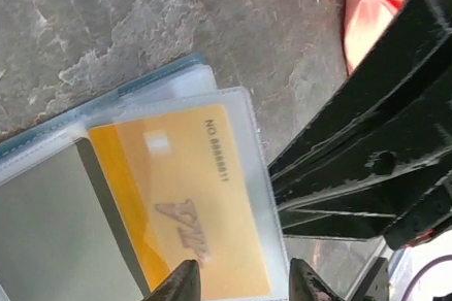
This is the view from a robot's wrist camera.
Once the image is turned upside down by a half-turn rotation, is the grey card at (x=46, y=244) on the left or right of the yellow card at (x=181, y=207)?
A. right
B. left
A.
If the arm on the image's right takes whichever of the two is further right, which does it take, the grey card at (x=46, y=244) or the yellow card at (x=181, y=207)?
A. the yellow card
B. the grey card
A.
